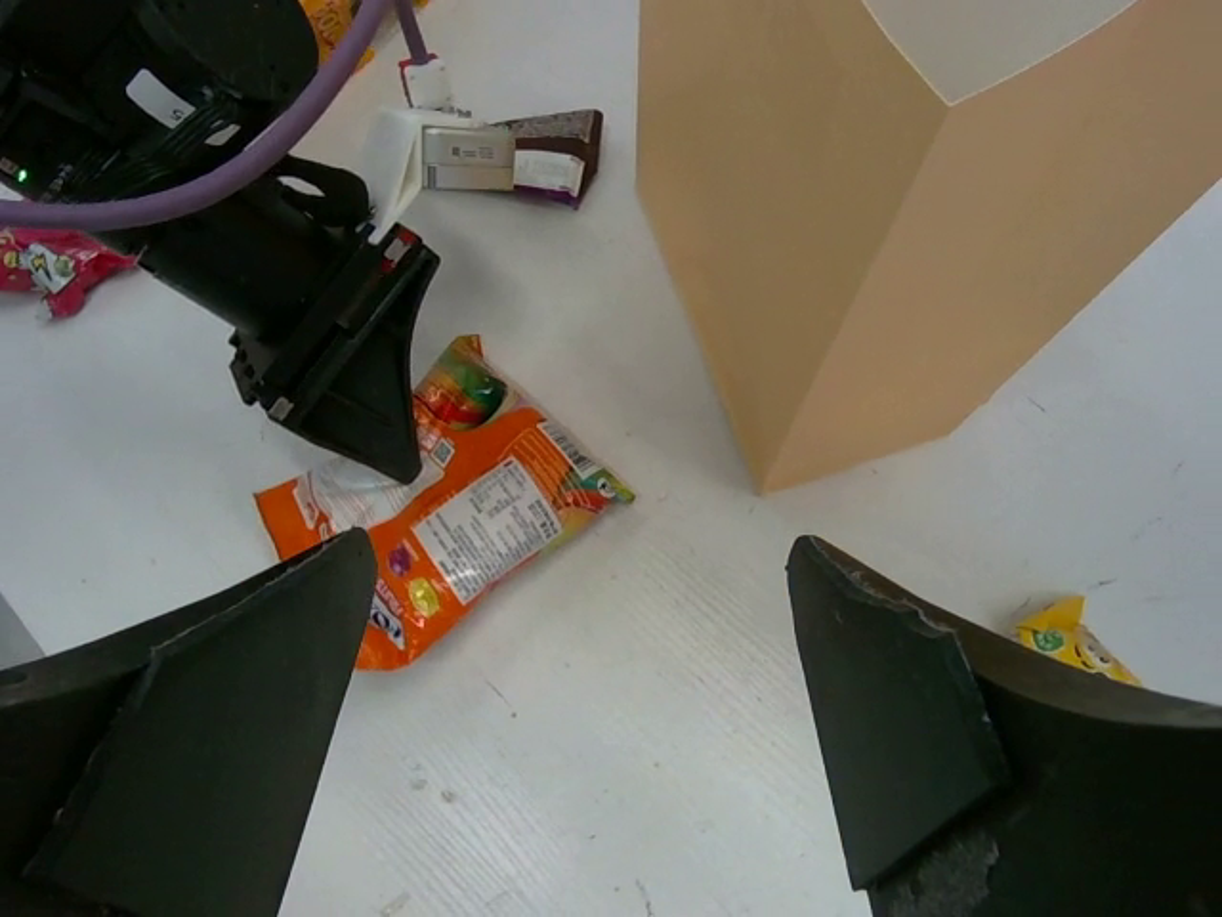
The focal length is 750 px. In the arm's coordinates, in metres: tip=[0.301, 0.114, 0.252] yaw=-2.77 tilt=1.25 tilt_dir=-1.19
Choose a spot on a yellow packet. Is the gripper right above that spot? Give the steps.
Yellow packet: at (1054, 631)
Where the gripper would land: (613, 671)
Offset right in the image ≈ 0.199 m
Offset up in the image ≈ 0.013 m
Image right, in the arm's axes = (cos(yaw), sin(yaw)) = (cos(-2.77), sin(-2.77)) = (-0.932, -0.363)
Image up, in the arm's axes = (-sin(yaw), cos(yaw)) = (0.363, -0.932)
Move = offset right × image right + offset up × image up = 0.199 × (-0.932, -0.363) + 0.013 × (0.363, -0.932) = (-0.181, -0.084) m
Goal = tip + move = (0.301, 0.114) + (-0.181, -0.084) = (0.120, 0.030) m
Distance to move = √((-0.181)² + (-0.084)²) = 0.200 m
Lined up (within 0.02 m)? 0.200 ≥ 0.02, so no
